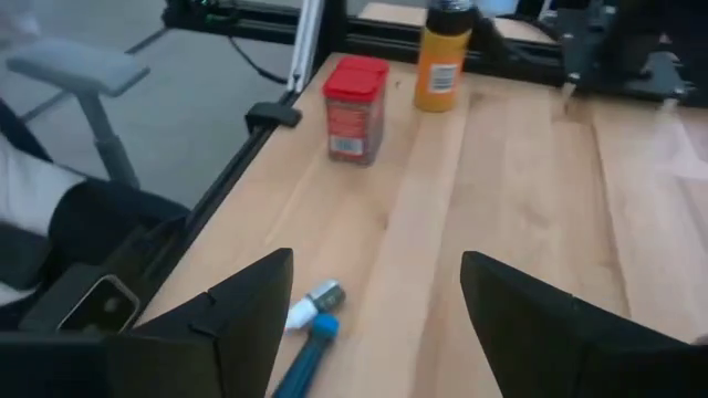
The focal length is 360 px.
(1) Tell me whether the spot at pixel 625,85 is closer to the camera than the spot at pixel 427,333.
A: No
B: Yes
Solution: A
(2) How far does the spot at pixel 191,43 lie from the point of view of this shot?
A: 712 cm
B: 125 cm
C: 223 cm
D: 399 cm
Solution: C
(3) what is distance of the spot at pixel 544,91 to the camera
A: 95 cm
B: 44 cm
C: 20 cm
D: 9 cm
Solution: B
(4) If you measured straight from the spot at pixel 191,43 to the spot at pixel 625,85 with a ruler, what would you get?
A: 118 cm
B: 29 cm
C: 241 cm
D: 58 cm
Solution: C
(5) Estimate how far from the lens the spot at pixel 304,232 is.
A: 43 cm
B: 30 cm
Solution: B
(6) Depth to the spot at pixel 201,137, please.
A: 41 cm
B: 163 cm
C: 81 cm
Solution: B
(7) At what distance from the camera does the spot at pixel 206,286 appear?
A: 27 cm
B: 8 cm
C: 14 cm
D: 4 cm
Solution: A
(8) Between the spot at pixel 427,333 and the spot at pixel 304,232, what's the distance?
A: 1 cm
B: 6 cm
C: 13 cm
D: 3 cm
Solution: C
